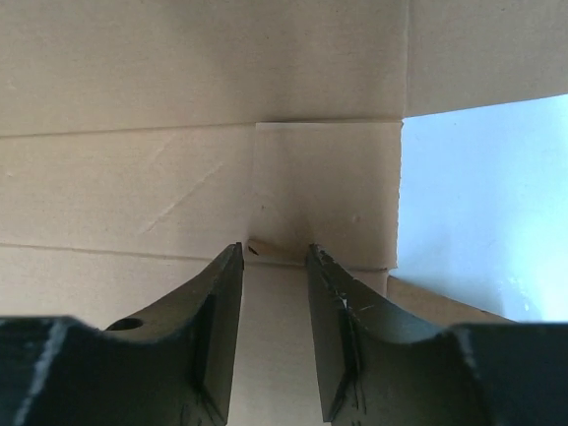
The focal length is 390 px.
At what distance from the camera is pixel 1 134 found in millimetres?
200

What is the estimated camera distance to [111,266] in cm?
18.0

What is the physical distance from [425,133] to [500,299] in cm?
6.5

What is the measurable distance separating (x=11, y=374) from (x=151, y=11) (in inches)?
3.67

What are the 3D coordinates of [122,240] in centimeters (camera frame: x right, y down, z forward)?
(-7.6, 1.3, 17.9)

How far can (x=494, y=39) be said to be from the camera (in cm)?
10.4

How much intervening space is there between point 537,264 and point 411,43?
86 mm

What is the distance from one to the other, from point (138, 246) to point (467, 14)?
0.153 metres

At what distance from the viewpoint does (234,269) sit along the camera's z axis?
0.425 ft

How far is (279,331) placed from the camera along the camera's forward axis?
155mm

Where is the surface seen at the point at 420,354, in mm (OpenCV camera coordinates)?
(15, 16, 43)

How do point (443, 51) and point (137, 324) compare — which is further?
point (443, 51)

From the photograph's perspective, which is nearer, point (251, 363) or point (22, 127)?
point (251, 363)

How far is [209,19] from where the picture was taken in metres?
0.099

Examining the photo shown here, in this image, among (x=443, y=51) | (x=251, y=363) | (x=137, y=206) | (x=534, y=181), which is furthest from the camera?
(x=137, y=206)

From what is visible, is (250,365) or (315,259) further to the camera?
(250,365)

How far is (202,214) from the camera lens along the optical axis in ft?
0.550

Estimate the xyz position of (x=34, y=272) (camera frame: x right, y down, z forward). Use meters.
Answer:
(-0.128, 0.030, 0.194)

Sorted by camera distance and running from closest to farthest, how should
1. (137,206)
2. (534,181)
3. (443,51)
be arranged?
(443,51) < (534,181) < (137,206)

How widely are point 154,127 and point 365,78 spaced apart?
0.100 m

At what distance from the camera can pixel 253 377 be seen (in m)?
0.156

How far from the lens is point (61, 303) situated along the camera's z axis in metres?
0.187

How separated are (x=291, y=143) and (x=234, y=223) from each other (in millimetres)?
41
